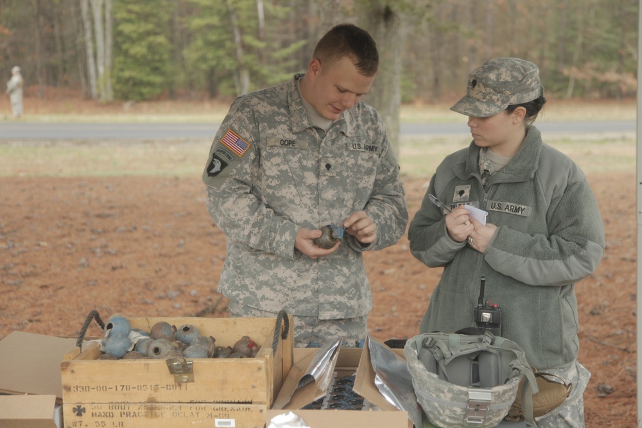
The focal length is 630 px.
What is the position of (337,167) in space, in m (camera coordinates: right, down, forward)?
(0.07, -0.20, 2.67)

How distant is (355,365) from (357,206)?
746 millimetres

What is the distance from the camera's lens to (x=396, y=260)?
25.0 feet

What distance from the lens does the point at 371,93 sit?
28.0ft

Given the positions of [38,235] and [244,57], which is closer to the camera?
[38,235]

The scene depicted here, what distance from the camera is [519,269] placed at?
85.9 inches

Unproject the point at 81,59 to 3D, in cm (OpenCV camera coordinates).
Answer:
(-884, -572, 2344)

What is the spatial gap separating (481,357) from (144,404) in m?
0.98

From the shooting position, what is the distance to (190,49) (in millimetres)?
25281

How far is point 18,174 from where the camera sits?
11.7 metres

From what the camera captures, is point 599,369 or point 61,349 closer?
point 61,349

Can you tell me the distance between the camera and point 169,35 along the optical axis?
25688 mm

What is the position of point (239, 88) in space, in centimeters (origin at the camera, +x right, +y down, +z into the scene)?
(-311, -476, 2411)

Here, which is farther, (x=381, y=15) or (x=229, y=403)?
(x=381, y=15)

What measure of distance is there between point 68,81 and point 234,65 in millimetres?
6036

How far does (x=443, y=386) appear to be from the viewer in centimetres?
171

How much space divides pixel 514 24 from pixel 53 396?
29.4 metres

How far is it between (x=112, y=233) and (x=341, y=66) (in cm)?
629

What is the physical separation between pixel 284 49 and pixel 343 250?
22916 millimetres

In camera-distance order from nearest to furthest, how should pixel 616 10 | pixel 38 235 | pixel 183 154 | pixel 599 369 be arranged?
pixel 599 369
pixel 38 235
pixel 183 154
pixel 616 10

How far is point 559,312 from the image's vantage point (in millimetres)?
2229

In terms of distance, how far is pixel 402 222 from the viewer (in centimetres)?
275

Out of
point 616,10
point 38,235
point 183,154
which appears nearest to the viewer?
point 38,235
